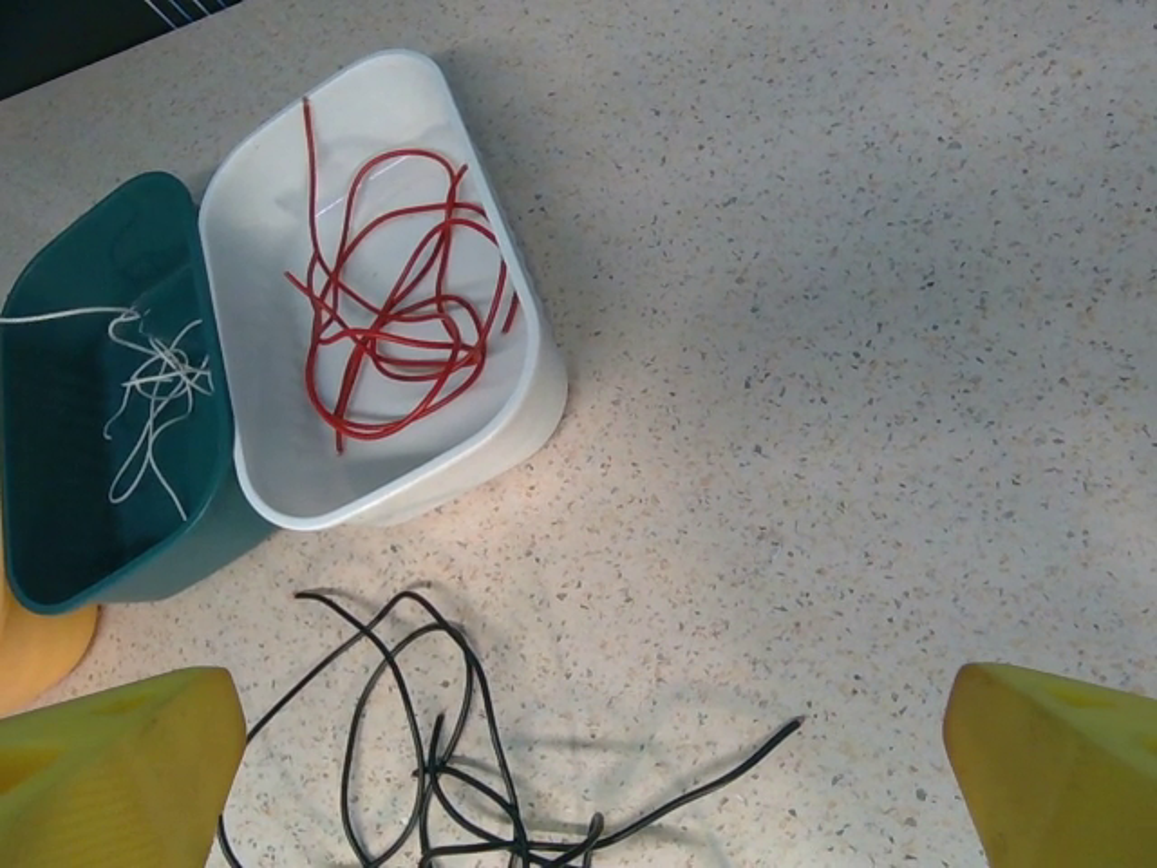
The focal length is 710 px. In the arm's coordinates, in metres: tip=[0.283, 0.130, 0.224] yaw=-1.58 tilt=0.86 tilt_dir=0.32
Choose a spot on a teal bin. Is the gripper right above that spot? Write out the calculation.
Teal bin: at (78, 550)
Spot straight below the gripper: (780, 695)
Gap right in the image ≈ -0.380 m
Gap up in the image ≈ 0.079 m
Image right, in the arm's axes = (cos(yaw), sin(yaw)) = (cos(-1.58), sin(-1.58)) = (-0.009, -1.000)
Image up, in the arm's axes = (-sin(yaw), cos(yaw)) = (1.000, -0.009)
Move = gap right · image right + gap up · image up = -0.380 · (-0.009, -1.000) + 0.079 · (1.000, -0.009) = (0.082, 0.379) m
New position = tip + move = (0.283, 0.130) + (0.082, 0.379) = (0.365, 0.509) m
Distance to move = √(0.082² + 0.379²) = 0.388 m
Lined up (within 0.02 m)? 0.388 ≥ 0.02, so no
